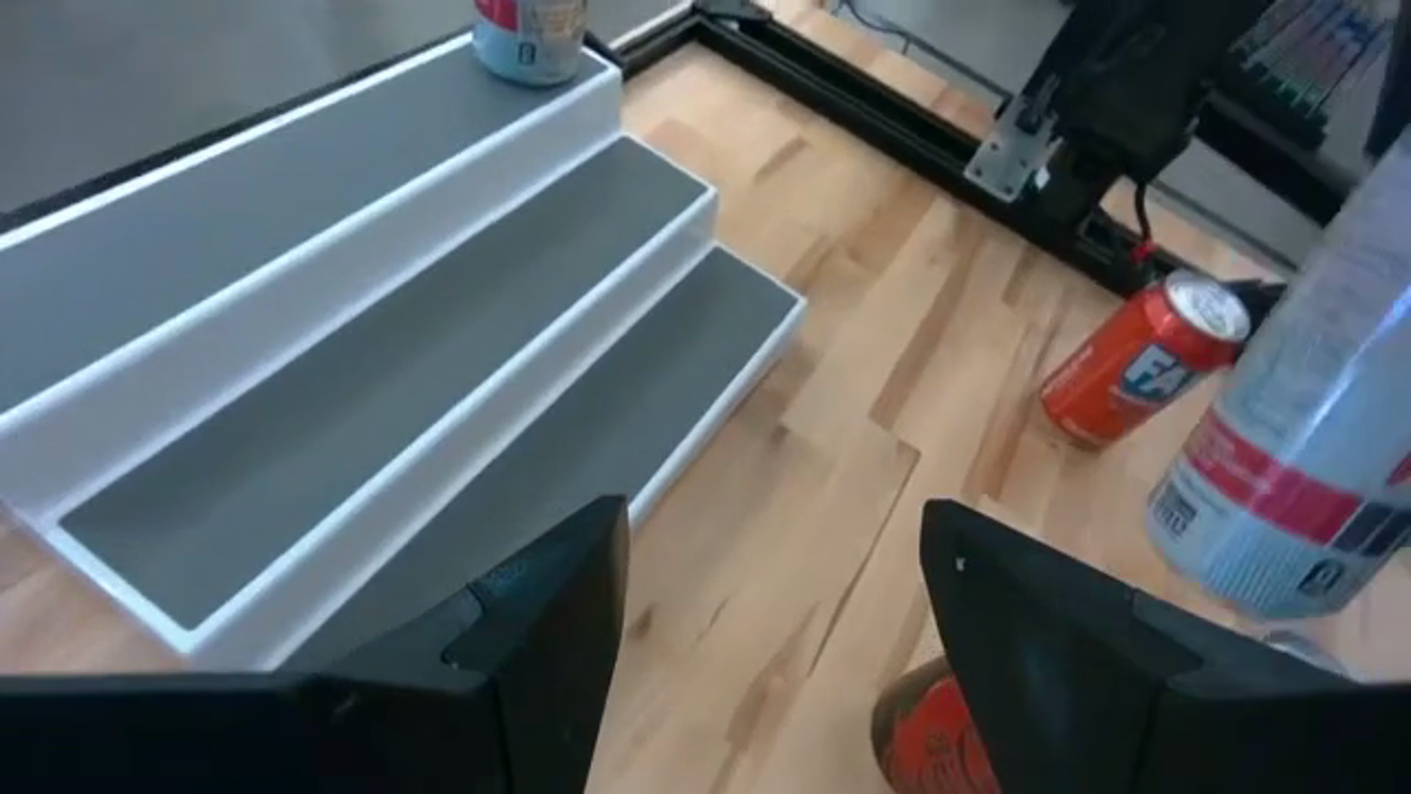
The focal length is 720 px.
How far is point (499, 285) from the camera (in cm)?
35.1
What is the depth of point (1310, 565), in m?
0.193
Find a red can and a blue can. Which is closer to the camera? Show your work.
Red can: at (1173, 334), depth ≈ 41.4 cm
Blue can: at (532, 47), depth ≈ 36.0 cm
Compare the depths: 36.0 < 41.4
Answer: blue can
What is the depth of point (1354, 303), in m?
0.176
